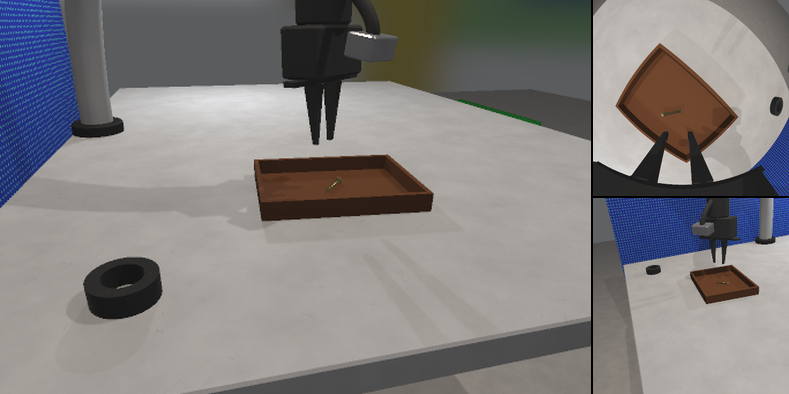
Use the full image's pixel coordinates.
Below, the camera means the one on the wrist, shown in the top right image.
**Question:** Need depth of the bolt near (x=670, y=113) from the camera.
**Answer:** Approx. 15.4 cm.

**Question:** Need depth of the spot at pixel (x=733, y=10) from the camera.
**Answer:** Approx. 69.0 cm.

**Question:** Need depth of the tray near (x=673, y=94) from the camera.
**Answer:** Approx. 15.5 cm.

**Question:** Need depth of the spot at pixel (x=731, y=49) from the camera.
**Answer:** Approx. 15.3 cm.

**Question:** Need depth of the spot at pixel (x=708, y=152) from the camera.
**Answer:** Approx. 18.4 cm.

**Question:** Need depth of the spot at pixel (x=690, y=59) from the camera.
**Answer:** Approx. 15.1 cm.

